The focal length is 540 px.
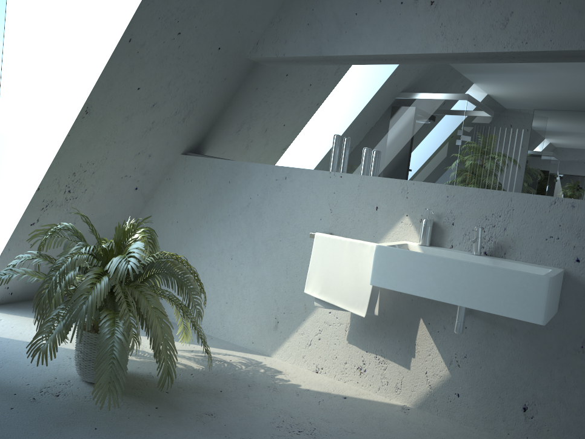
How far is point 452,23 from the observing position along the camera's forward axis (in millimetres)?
2818

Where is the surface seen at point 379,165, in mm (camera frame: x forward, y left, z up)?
(3177, -512, 317)

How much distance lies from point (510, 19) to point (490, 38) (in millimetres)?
123

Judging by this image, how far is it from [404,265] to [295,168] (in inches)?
43.1

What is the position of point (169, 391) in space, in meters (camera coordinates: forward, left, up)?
(2.77, 0.63, -0.89)

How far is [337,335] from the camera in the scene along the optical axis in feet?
10.5

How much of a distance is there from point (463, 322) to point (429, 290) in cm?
30

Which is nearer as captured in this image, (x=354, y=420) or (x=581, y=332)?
(x=581, y=332)

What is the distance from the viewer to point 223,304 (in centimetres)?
369

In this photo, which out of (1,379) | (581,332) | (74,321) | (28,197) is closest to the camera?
(74,321)

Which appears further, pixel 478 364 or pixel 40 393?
pixel 478 364

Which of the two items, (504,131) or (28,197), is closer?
(504,131)

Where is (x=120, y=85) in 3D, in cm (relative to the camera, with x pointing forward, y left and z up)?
(308, 99, 77)

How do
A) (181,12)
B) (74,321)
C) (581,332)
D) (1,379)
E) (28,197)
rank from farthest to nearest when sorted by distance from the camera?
1. (28,197)
2. (181,12)
3. (1,379)
4. (581,332)
5. (74,321)

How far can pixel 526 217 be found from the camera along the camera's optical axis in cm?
263

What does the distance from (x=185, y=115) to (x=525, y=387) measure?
8.52 feet

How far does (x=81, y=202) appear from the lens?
362 centimetres

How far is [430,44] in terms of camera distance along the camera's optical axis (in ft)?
9.45

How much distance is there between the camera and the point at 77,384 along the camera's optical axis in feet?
8.92

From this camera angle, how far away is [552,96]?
267 centimetres

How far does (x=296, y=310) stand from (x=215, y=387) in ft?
2.37

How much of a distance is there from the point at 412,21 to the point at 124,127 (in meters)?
1.82

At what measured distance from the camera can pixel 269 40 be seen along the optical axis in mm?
3461
